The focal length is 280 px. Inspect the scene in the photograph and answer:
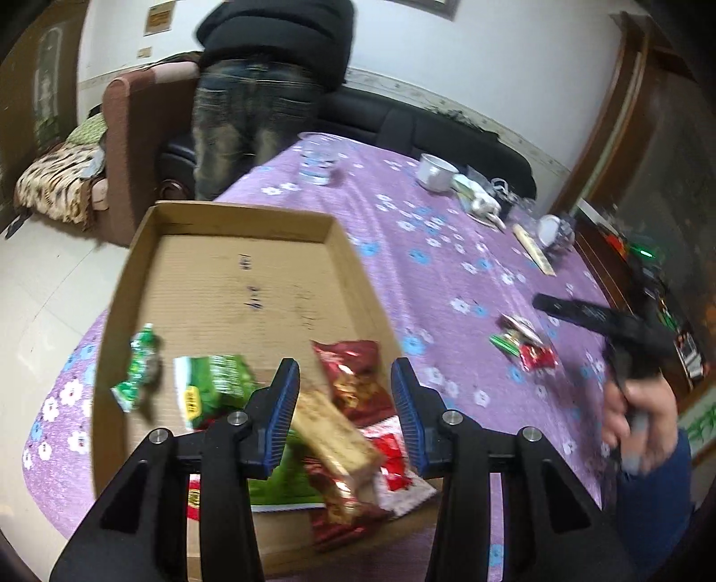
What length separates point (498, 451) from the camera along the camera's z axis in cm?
6.3

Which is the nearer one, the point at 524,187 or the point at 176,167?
the point at 176,167

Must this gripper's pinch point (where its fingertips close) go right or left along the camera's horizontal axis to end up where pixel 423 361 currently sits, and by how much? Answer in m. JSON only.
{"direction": "right", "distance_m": 0.064}

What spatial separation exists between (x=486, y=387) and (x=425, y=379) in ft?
0.26

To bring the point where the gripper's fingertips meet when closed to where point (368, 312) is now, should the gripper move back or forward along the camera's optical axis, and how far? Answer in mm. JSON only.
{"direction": "forward", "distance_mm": 98}

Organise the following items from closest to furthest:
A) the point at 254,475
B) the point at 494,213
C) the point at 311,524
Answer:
1. the point at 254,475
2. the point at 311,524
3. the point at 494,213

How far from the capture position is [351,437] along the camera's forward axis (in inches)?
5.39

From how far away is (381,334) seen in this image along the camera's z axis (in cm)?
21.1

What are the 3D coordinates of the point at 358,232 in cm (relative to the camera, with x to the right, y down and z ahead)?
(1.6, -7.7, 34.1)

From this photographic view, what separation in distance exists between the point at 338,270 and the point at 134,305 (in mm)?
193

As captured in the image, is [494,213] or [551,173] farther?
[551,173]

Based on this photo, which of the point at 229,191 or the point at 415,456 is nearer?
the point at 415,456

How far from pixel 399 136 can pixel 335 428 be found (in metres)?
1.44

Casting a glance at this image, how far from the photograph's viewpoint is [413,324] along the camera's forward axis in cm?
24.4

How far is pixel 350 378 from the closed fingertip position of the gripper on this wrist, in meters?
0.04

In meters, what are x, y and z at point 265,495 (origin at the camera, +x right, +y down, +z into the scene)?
(-0.041, 0.101, 0.108)

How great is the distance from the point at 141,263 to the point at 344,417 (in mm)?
199

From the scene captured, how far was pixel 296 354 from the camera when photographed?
0.20 m

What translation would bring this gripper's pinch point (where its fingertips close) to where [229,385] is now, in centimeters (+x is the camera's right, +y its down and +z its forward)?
(-6.2, 1.4, 0.1)

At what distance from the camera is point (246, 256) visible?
0.25m

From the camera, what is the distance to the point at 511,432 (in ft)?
0.65

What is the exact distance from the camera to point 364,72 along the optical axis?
3.908 feet

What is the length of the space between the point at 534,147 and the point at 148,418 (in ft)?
6.61

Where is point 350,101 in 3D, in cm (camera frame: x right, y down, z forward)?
(2.3, -99.1, 117.1)

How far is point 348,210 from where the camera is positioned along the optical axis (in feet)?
1.21

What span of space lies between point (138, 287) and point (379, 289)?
22.4 cm

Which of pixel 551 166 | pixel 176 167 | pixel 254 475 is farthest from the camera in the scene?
pixel 551 166
